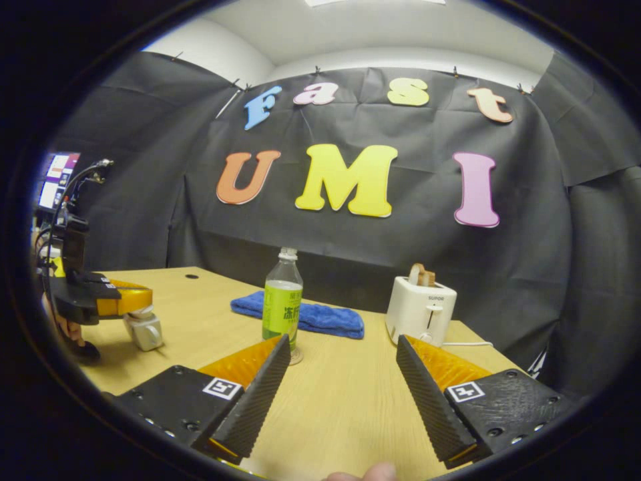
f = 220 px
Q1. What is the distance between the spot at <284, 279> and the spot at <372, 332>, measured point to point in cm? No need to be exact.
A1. ~32 cm

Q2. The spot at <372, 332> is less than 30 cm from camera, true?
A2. Nope

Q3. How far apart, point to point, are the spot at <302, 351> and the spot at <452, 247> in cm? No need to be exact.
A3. ~55 cm

